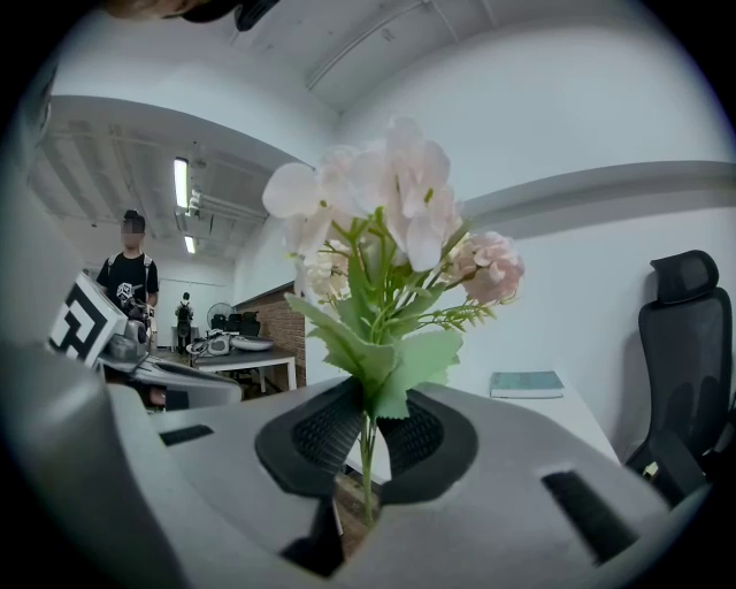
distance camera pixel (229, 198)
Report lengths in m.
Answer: about 2.355 m
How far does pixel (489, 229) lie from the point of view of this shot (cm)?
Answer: about 64.0 cm
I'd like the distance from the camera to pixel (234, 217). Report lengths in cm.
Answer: about 256.4 cm
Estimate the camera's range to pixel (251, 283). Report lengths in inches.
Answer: about 111.8 in
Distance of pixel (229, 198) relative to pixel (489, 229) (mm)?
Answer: about 3710 mm
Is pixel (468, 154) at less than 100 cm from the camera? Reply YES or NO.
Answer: YES
